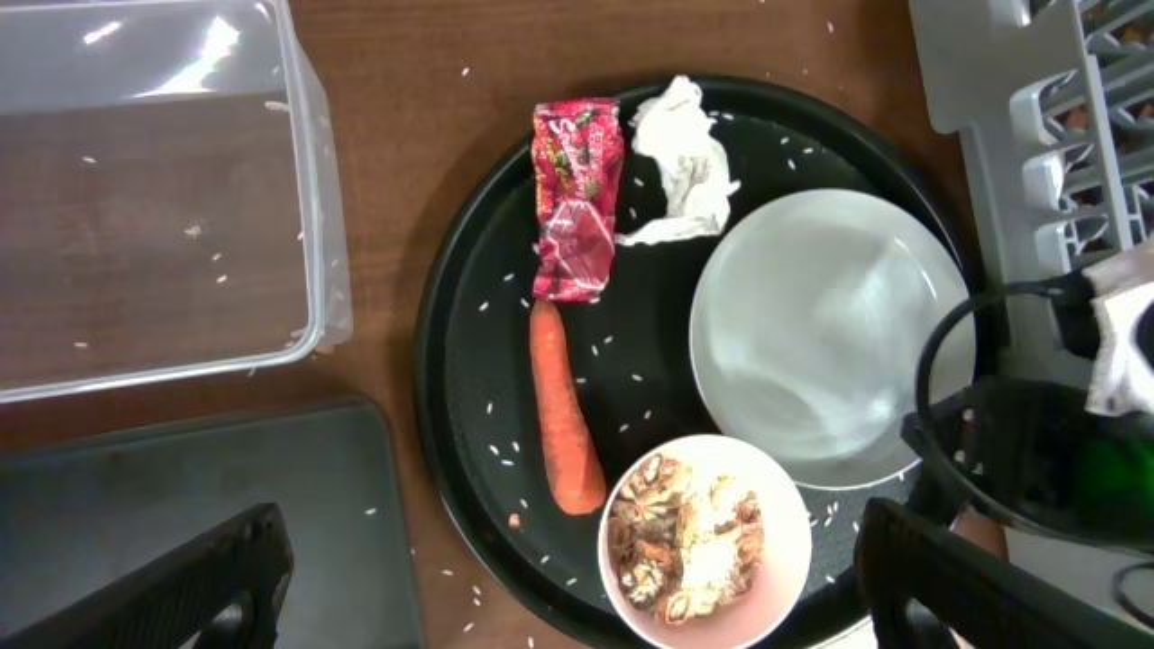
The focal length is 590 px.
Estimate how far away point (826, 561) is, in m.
0.375
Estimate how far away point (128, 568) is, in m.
0.338
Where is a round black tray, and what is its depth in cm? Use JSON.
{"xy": [475, 379], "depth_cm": 36.1}
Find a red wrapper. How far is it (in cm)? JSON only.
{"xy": [579, 143], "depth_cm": 35.8}
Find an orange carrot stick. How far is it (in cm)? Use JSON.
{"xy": [574, 475], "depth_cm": 33.6}
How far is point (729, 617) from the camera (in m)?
0.335
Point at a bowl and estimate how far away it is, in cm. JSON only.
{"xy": [714, 453], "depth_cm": 34.7}
